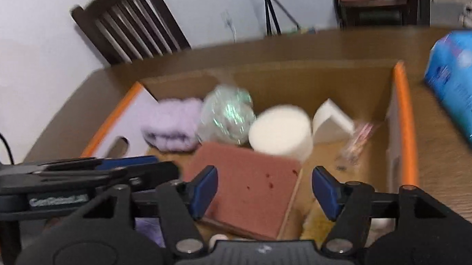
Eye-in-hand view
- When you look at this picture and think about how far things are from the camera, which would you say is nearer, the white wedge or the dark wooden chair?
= white wedge
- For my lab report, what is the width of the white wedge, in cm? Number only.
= 3.8
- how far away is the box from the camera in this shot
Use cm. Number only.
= 16.3
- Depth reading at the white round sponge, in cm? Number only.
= 23.1
